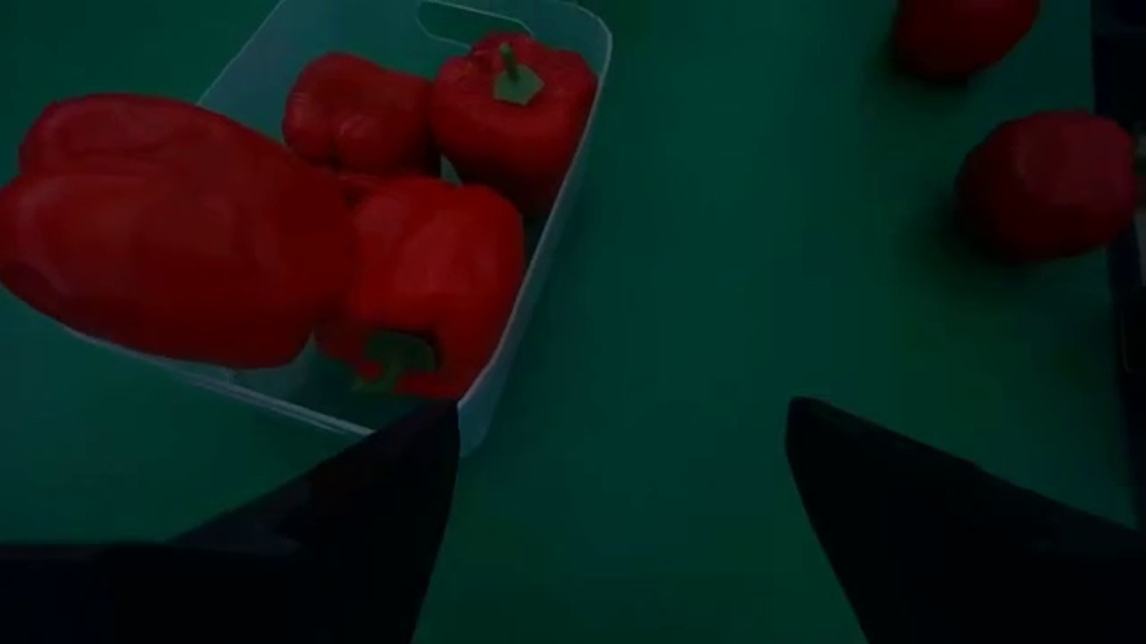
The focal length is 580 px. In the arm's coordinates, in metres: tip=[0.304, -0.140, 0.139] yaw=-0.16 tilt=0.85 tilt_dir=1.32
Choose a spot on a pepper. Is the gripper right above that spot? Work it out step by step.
Pepper: at (176, 242)
Going straight down, the gripper lands at: (568, 542)
Error right in the picture ≈ -0.115 m
Error up in the picture ≈ 0.058 m
Picture right, in the arm's axes = (cos(yaw), sin(yaw)) = (cos(-0.16), sin(-0.16)) = (0.987, -0.159)
Picture up, in the arm's axes = (-sin(yaw), cos(yaw)) = (0.159, 0.987)
Move = error right · picture right + error up · picture up = -0.115 · (0.987, -0.159) + 0.058 · (0.159, 0.987) = (-0.104, 0.076) m
Target = tip + move = (0.304, -0.140) + (-0.104, 0.076) = (0.200, -0.064) m
Length of the move = √((-0.104)² + 0.076²) = 0.129 m
Lined up (within 0.02 m)? 0.129 ≥ 0.02, so no
